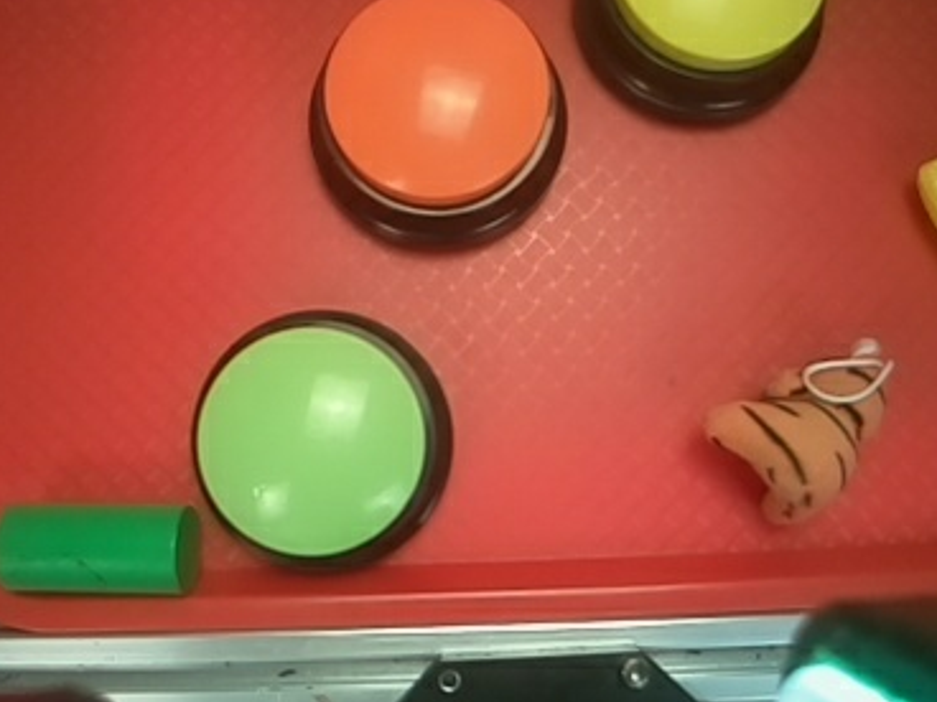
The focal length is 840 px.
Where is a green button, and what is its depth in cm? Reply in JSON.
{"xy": [319, 436], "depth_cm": 25.4}
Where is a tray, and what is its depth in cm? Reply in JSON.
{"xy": [108, 146], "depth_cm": 29.2}
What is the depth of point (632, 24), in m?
0.264
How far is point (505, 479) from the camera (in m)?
0.289
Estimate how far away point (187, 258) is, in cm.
29.1
